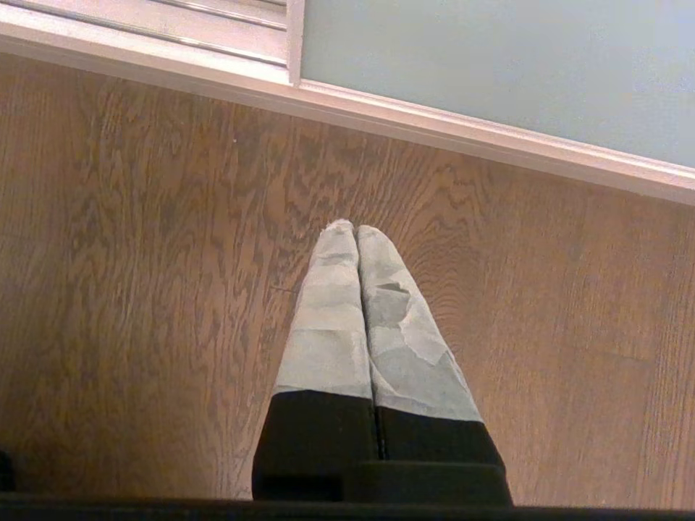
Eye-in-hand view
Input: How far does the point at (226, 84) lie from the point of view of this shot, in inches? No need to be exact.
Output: That's 22 in.
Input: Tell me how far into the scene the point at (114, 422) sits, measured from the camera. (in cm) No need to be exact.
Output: The point at (114, 422) sits about 58 cm away.
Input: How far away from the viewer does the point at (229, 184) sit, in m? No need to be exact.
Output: 0.61 m or so.
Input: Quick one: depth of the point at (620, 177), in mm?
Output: Depth: 655 mm.
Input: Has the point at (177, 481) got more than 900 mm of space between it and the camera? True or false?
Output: False.
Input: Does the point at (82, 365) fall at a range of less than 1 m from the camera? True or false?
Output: True.
